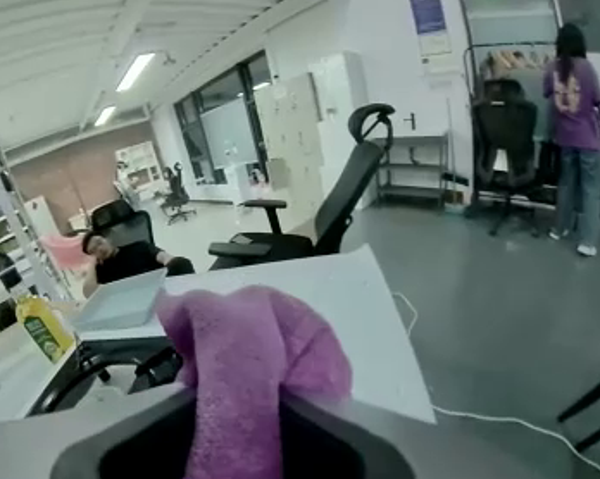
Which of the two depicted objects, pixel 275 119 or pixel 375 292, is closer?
pixel 375 292

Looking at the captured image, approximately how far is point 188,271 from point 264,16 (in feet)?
11.70

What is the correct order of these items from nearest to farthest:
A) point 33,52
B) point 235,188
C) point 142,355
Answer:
point 142,355
point 33,52
point 235,188

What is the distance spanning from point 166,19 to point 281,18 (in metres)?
1.43

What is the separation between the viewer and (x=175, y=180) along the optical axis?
4545mm

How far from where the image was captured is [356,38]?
2536mm

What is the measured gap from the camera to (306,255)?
1.30 metres

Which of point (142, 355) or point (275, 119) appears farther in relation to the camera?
point (275, 119)

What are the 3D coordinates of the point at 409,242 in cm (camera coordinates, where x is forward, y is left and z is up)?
(213.2, -89.5, -1.4)

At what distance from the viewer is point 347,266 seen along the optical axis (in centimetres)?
48.8

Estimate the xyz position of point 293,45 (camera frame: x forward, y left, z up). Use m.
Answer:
(2.960, -0.026, 2.464)

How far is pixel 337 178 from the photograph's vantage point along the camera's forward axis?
9.685 ft

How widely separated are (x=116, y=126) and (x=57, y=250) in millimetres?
3093

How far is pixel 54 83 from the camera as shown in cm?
221.5

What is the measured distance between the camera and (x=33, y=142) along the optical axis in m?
3.37

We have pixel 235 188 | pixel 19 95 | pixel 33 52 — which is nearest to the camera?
pixel 33 52

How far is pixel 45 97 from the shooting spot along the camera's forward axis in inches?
93.80

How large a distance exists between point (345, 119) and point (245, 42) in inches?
83.94

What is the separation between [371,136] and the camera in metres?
2.83

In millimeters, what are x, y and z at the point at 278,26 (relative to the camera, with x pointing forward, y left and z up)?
(2942, 150, 2797)

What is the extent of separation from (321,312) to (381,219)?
2.38m

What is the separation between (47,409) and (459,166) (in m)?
3.12

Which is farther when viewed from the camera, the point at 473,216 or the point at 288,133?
the point at 288,133
